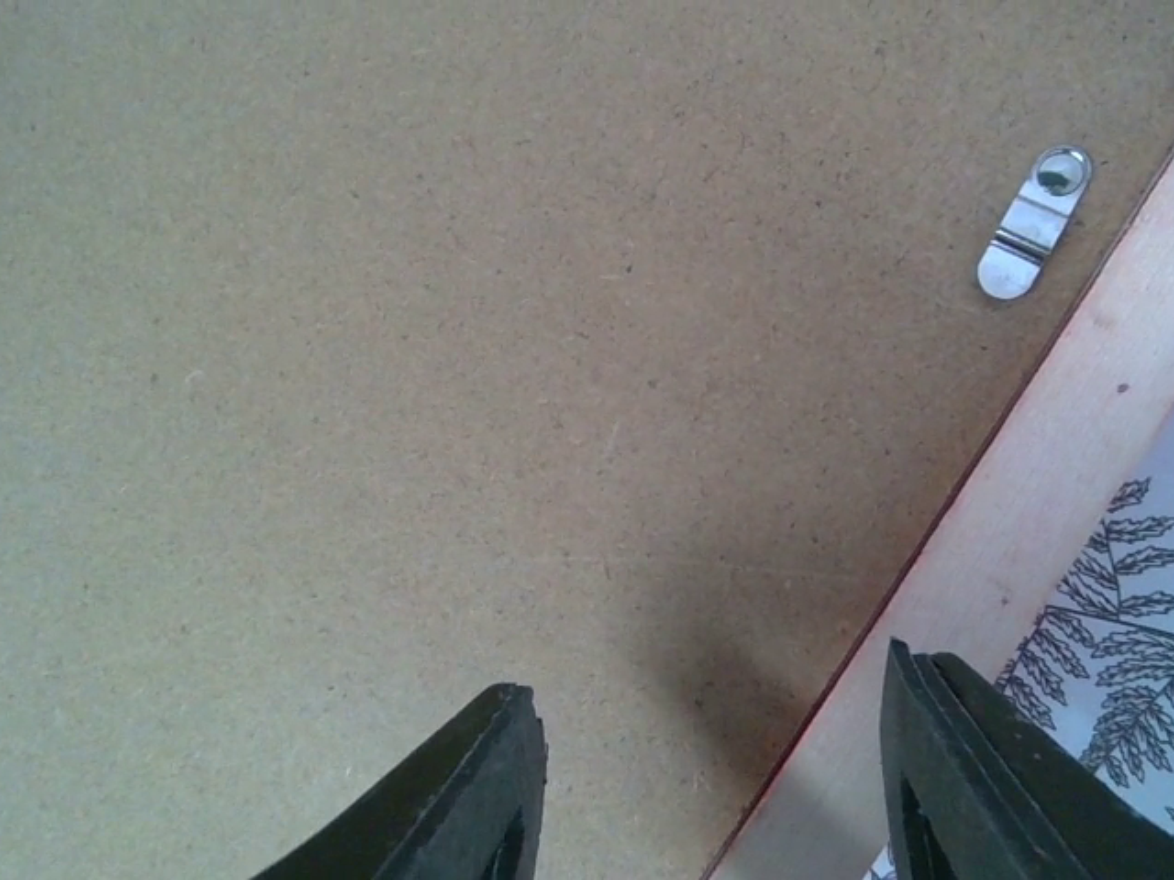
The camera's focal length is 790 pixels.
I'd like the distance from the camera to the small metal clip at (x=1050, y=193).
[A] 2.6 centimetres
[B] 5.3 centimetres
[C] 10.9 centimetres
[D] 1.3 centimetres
[C] 10.9 centimetres
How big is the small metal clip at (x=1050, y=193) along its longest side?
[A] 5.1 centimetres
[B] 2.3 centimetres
[B] 2.3 centimetres
